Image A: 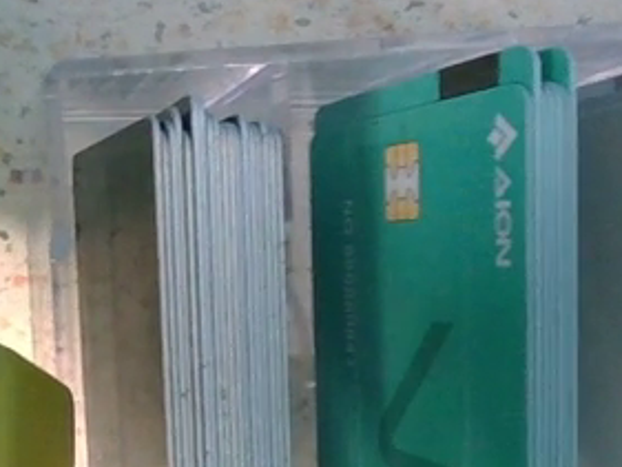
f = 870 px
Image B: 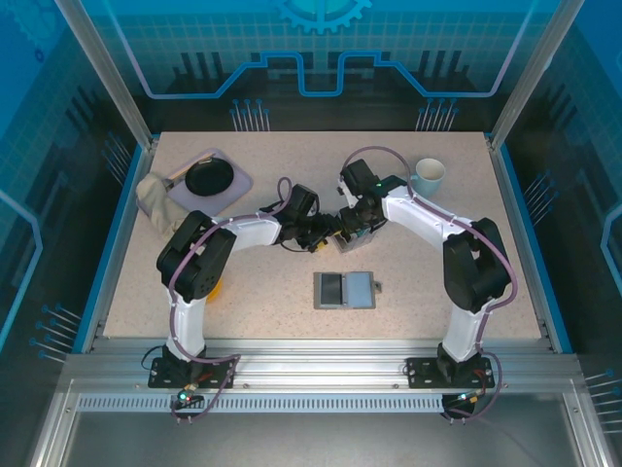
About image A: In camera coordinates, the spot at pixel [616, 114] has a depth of 11.2 centimetres.
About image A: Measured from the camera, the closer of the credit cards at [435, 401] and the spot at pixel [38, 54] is the credit cards at [435, 401].
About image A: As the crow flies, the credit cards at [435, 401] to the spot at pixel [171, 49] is 9.0 centimetres.
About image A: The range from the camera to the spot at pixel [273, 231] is 10.5 centimetres.
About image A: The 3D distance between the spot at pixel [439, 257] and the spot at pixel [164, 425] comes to 4.3 centimetres.
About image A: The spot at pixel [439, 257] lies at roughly 11.4 centimetres from the camera.
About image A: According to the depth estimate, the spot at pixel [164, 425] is 11.6 centimetres from the camera.
